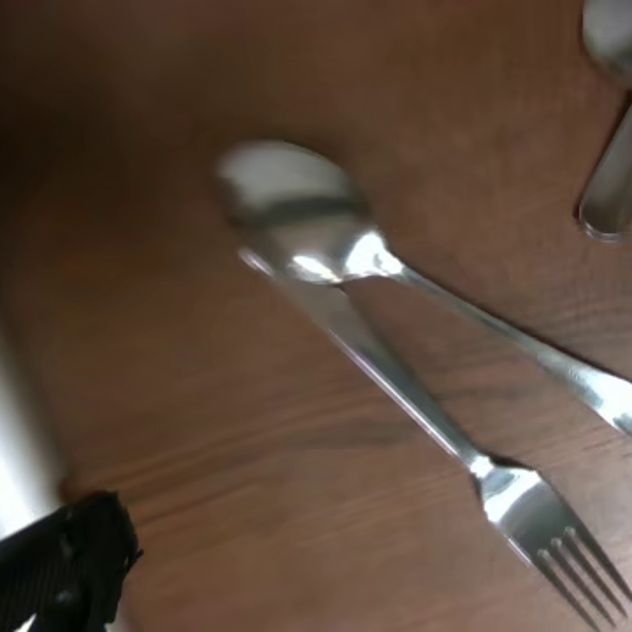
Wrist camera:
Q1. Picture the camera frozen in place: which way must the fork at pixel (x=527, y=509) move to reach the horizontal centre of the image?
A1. left

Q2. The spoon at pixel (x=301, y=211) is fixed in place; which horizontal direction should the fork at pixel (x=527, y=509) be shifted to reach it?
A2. left

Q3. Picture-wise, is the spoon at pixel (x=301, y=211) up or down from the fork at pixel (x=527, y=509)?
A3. up

